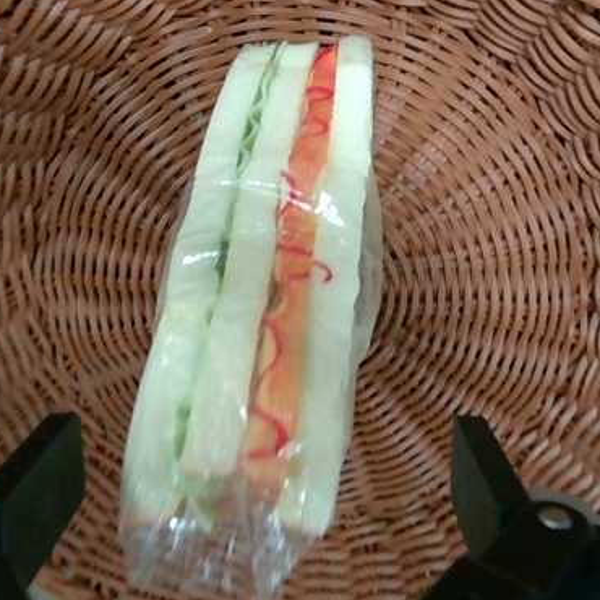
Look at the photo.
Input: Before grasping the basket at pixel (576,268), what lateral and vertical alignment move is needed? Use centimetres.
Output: right by 11.1 cm and up by 2.2 cm
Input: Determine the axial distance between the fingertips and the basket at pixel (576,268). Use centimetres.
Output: 8.1 cm
